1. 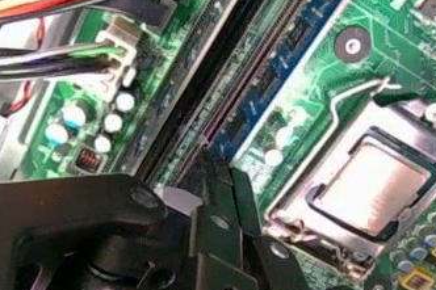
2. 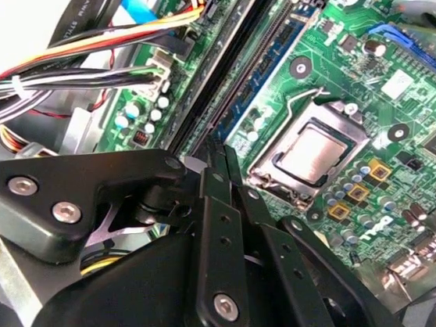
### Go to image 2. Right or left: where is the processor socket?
right

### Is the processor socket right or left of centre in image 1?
right

